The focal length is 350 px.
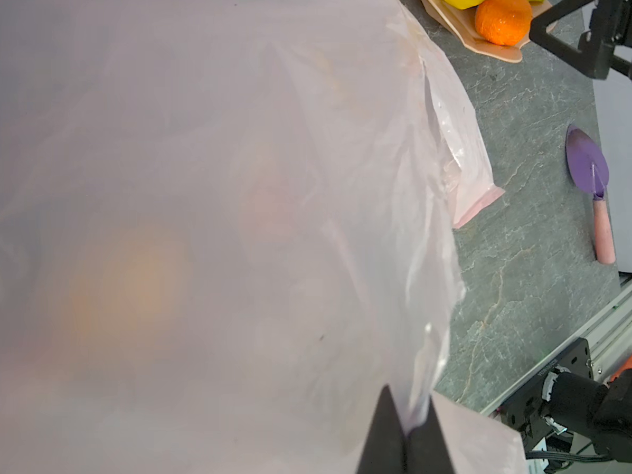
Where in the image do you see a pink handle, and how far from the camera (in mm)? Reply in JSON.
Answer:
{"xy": [604, 233], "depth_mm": 485}

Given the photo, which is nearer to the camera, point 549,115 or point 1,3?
point 1,3

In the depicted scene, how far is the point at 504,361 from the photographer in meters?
0.410

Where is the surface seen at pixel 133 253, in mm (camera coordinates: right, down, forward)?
(-111, 8, 259)

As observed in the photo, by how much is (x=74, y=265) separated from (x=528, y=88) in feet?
1.693

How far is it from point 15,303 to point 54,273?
0.021 metres

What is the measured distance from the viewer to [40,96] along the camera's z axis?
0.789ft

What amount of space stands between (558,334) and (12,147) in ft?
1.916

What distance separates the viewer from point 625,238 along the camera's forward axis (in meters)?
0.549

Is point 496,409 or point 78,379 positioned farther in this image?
point 496,409

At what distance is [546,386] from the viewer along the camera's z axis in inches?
16.15

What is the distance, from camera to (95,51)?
248 millimetres

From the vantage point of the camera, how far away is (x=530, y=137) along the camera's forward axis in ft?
1.432

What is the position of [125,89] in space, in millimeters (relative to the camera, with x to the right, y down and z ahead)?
(-119, -91, 255)

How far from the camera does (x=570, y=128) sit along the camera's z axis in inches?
18.73

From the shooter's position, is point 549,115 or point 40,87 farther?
point 549,115

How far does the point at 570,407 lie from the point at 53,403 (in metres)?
0.464

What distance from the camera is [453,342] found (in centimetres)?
37.8

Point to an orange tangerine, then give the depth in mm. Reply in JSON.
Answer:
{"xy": [502, 17], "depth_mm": 297}
